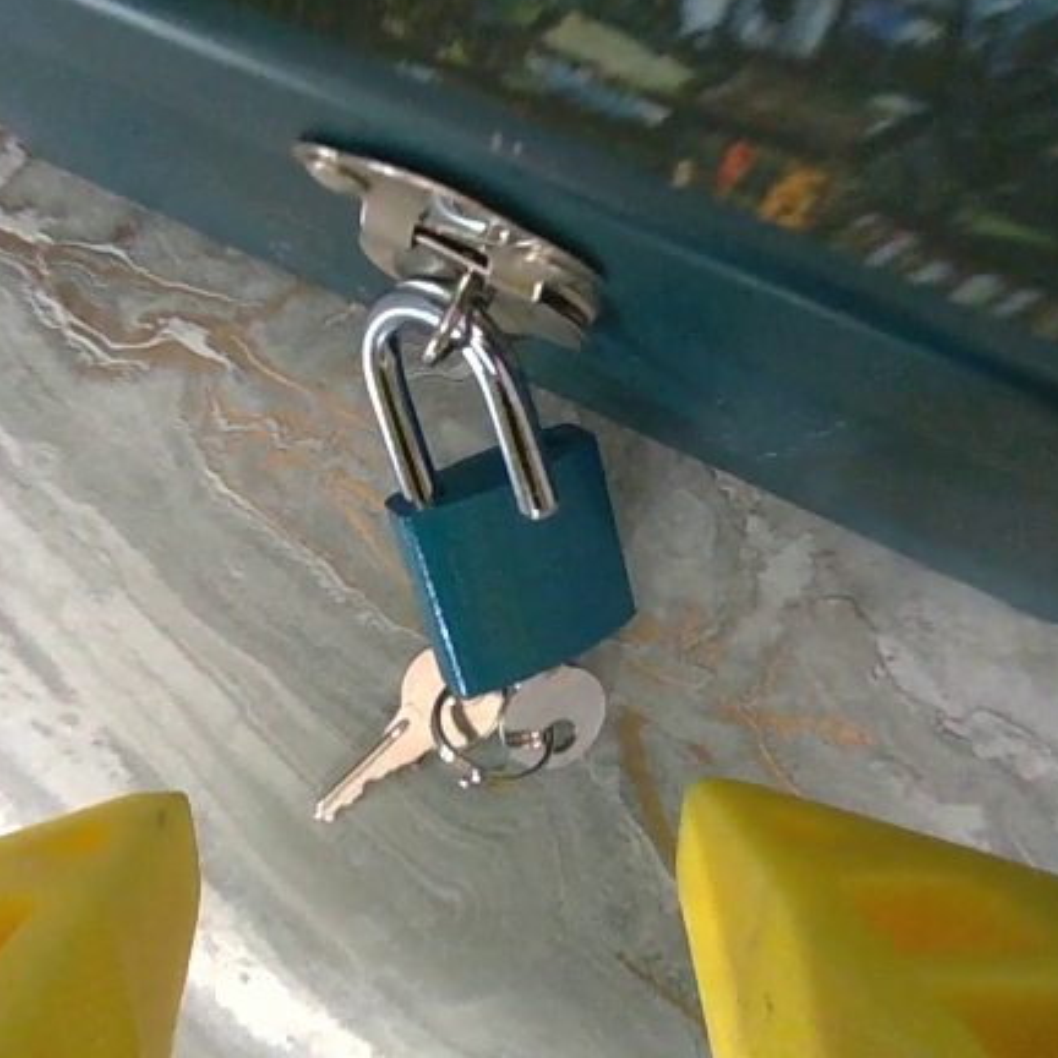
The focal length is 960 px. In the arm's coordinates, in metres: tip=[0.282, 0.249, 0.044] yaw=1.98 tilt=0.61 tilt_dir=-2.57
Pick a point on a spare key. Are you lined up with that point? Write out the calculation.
Spare key: pixel (375, 760)
Where the gripper would land if lowered vertically: (463, 782)
Offset right in the picture ≈ -0.011 m
Offset up in the picture ≈ 0.004 m
Picture right, in the arm's axes = (cos(yaw), sin(yaw)) = (cos(1.98), sin(1.98)) = (-0.398, 0.917)
Picture up, in the arm's axes = (-sin(yaw), cos(yaw)) = (-0.917, -0.398)
Move = offset right · picture right + offset up · picture up = -0.011 · (-0.398, 0.917) + 0.004 · (-0.917, -0.398) = (0.001, -0.012) m
Target = tip + move = (0.282, 0.249) + (0.001, -0.012) = (0.283, 0.237) m
Length of the move = √(0.001² + (-0.012)²) = 0.012 m
Lined up (within 0.02 m)? 0.012 < 0.02, so yes
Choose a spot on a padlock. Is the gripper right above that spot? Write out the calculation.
Padlock: pixel (510, 569)
Where the gripper would land if lowered vertically: (463, 782)
Offset right in the picture ≈ 0.007 m
Offset up in the picture ≈ 0.026 m
Picture right, in the arm's axes = (cos(yaw), sin(yaw)) = (cos(1.98), sin(1.98)) = (-0.398, 0.917)
Picture up, in the arm's axes = (-sin(yaw), cos(yaw)) = (-0.917, -0.398)
Move = offset right · picture right + offset up · picture up = 0.007 · (-0.398, 0.917) + 0.026 · (-0.917, -0.398) = (-0.027, -0.004) m
Target = tip + move = (0.282, 0.249) + (-0.027, -0.004) = (0.255, 0.245) m
Length of the move = √((-0.027)² + (-0.004)²) = 0.027 m
Lined up (within 0.02 m)? 0.027 ≥ 0.02, so no
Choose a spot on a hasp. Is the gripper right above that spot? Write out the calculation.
Hasp: pixel (449, 251)
Where the gripper would land if lowered vertically: (463, 782)
Offset right in the picture ≈ 0.004 m
Offset up in the picture ≈ 0.050 m
Picture right, in the arm's axes = (cos(yaw), sin(yaw)) = (cos(1.98), sin(1.98)) = (-0.398, 0.917)
Picture up, in the arm's axes = (-sin(yaw), cos(yaw)) = (-0.917, -0.398)
Move = offset right · picture right + offset up · picture up = 0.004 · (-0.398, 0.917) + 0.050 · (-0.917, -0.398) = (-0.047, -0.016) m
Target = tip + move = (0.282, 0.249) + (-0.047, -0.016) = (0.235, 0.233) m
Length of the move = √((-0.047)² + (-0.016)²) = 0.050 m
Lined up (within 0.02 m)? 0.050 ≥ 0.02, so no
